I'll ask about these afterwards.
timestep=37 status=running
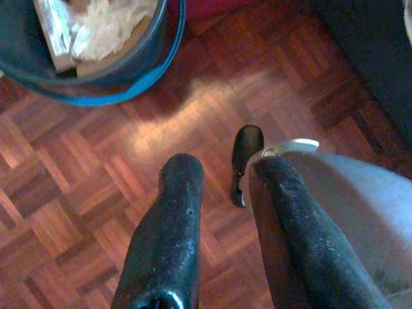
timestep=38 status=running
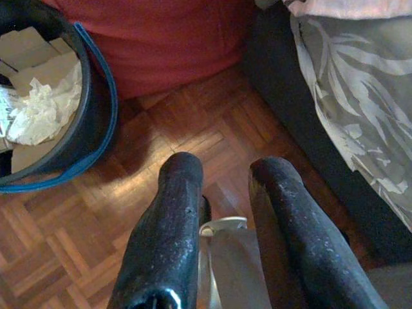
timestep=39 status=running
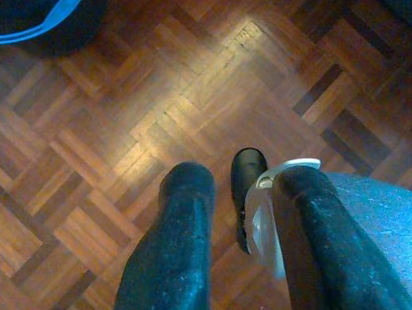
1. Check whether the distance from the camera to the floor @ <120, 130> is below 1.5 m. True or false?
True
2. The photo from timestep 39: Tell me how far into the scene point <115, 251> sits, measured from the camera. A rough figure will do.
Looks like 0.64 m.
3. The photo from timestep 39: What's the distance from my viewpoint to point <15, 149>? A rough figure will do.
Maybe 0.65 m.
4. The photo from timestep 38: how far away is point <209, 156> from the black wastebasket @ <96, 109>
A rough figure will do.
About 0.30 m apart.
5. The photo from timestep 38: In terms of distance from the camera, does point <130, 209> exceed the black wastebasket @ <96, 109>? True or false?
True
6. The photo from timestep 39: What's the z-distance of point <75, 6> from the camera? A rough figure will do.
It's 0.48 m away.
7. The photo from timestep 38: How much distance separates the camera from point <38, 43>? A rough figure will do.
Close to 0.45 m.
